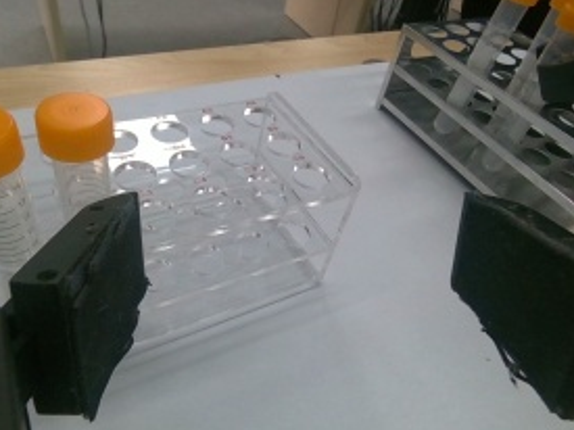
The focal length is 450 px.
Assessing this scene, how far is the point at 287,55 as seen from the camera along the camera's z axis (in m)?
0.489

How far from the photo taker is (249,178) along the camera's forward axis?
196mm

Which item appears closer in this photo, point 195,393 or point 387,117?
point 195,393

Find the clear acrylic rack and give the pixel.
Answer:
[247, 205]

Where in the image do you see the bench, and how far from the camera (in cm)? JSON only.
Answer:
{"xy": [309, 380], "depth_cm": 21.0}

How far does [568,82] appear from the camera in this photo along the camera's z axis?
0.260m

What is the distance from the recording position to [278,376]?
208 mm

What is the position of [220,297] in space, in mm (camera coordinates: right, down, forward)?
(-33, 40, 219)

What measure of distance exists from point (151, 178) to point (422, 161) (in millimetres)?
234

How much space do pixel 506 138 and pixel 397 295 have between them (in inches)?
5.41

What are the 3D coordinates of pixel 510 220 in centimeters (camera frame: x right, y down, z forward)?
(4.1, 0.1, 8.6)

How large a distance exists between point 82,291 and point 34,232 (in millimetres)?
89

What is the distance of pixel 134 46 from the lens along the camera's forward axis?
1.813 meters

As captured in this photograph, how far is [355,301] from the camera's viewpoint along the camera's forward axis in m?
0.248

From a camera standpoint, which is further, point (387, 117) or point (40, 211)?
point (387, 117)

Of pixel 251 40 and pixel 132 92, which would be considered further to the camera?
pixel 251 40

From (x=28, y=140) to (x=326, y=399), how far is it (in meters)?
0.174

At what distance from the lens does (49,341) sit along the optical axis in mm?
63

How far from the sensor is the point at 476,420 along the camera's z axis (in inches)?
8.35
